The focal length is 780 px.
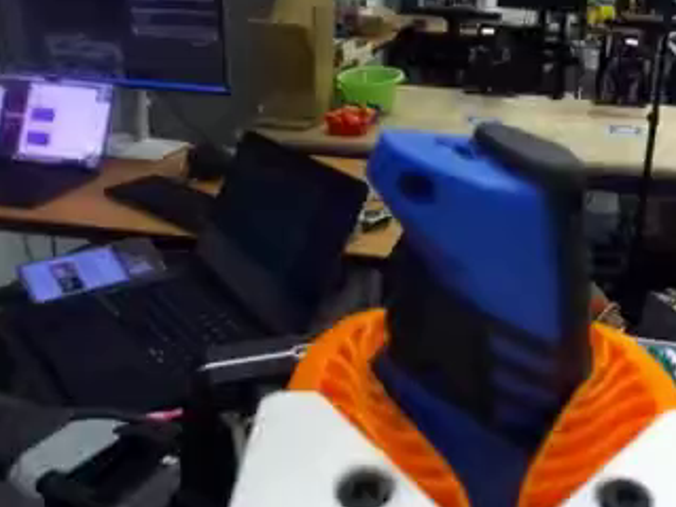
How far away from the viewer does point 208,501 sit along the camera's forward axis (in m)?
0.319

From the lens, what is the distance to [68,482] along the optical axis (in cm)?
36.8

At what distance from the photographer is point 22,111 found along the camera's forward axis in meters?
1.797

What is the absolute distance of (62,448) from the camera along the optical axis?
1.280 ft

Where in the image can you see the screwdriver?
(479, 268)
